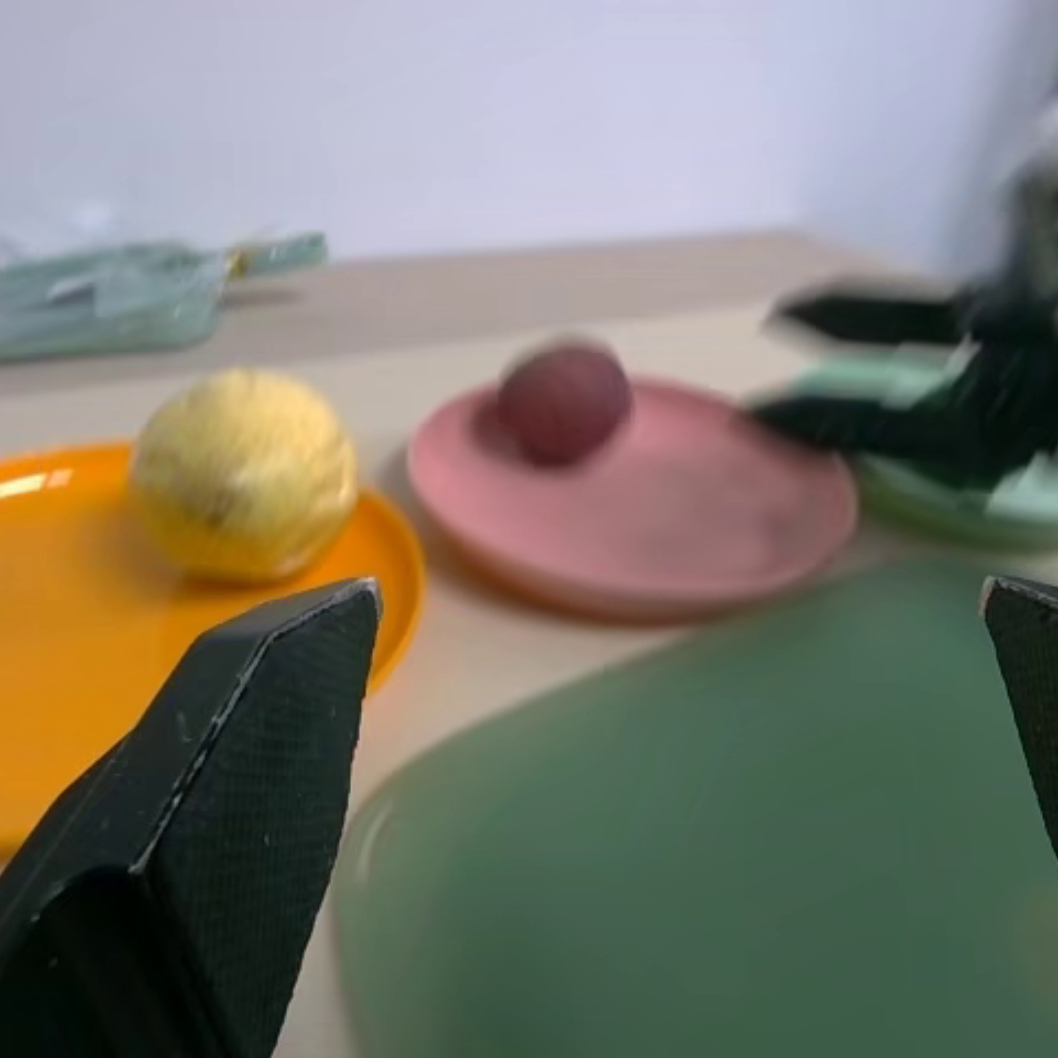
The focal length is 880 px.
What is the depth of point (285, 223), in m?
0.658
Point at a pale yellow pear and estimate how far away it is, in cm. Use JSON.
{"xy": [243, 479], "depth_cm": 27.6}
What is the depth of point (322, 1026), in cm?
18.5
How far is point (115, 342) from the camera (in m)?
0.493
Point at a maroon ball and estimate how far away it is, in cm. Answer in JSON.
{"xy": [567, 397], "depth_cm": 39.2}
